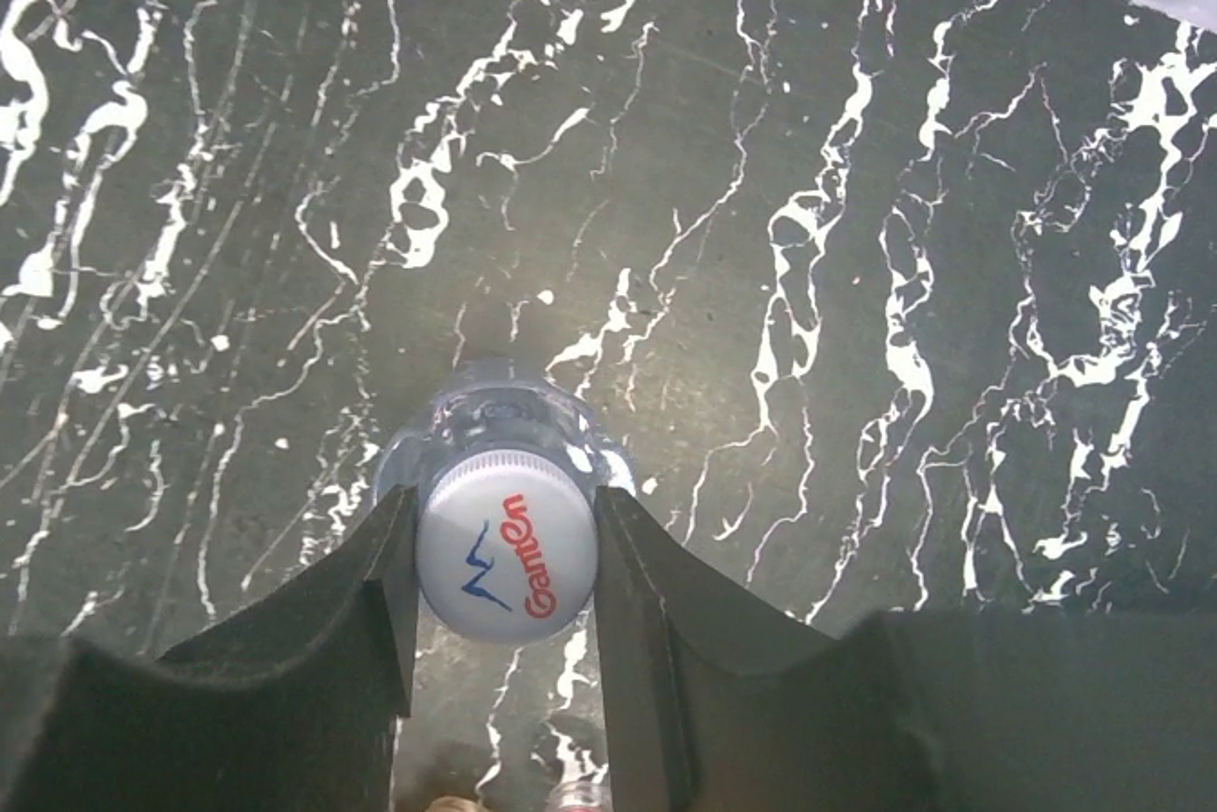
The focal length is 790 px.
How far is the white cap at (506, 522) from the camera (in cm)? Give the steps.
Actual span ≈ 3.4 cm
Edges: (506, 450), (506, 642)
Span in pixels = 642 - 450 = 192 px
Depth = focal length × actual span / span in pixels = 790 × 3.4 / 192 = 14.0 cm
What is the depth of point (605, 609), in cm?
12.8
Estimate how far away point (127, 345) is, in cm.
32.5
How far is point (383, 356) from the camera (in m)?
0.33
